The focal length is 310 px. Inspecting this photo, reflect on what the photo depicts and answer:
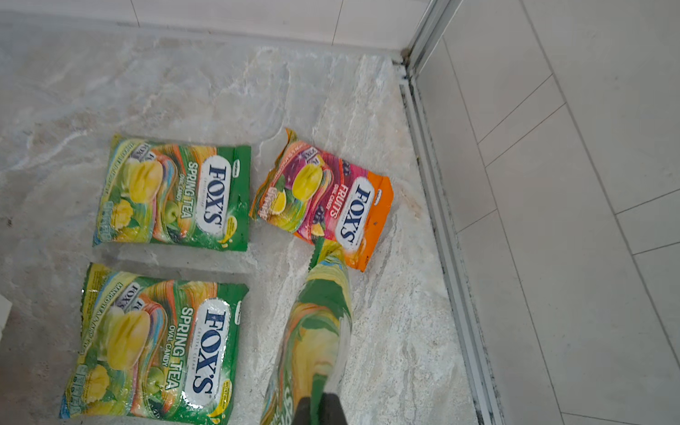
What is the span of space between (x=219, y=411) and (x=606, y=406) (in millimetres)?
380

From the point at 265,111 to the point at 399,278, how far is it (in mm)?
293

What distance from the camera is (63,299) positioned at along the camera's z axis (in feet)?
0.967

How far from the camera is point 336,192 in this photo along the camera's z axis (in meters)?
0.394

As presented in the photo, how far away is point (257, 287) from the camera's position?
35.4 centimetres

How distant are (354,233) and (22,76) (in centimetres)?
46.0

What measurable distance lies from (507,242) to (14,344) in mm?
564

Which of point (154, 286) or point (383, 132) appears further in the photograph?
point (383, 132)

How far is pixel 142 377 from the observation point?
26.2 centimetres

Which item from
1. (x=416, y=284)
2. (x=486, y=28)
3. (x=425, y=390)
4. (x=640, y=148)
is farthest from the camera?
(x=486, y=28)

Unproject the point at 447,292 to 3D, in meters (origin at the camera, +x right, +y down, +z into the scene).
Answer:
(0.143, 0.104, 0.419)

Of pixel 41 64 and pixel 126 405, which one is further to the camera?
pixel 41 64

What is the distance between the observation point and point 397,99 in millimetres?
530

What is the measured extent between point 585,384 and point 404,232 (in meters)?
0.242

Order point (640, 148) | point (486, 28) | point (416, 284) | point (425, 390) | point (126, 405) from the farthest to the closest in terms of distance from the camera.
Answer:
point (486, 28)
point (416, 284)
point (425, 390)
point (640, 148)
point (126, 405)

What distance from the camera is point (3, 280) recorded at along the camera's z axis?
0.286 m

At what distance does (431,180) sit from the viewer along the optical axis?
20.77 inches

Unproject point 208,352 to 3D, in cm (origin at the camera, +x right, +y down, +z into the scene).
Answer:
(-13.6, 13.5, 29.7)

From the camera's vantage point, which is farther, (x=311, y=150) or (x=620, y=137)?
(x=311, y=150)

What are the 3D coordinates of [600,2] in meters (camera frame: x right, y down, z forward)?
(0.245, -0.184, 0.329)

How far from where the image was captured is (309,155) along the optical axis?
1.311 feet

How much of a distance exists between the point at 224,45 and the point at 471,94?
1.242 ft

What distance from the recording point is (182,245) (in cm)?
33.3
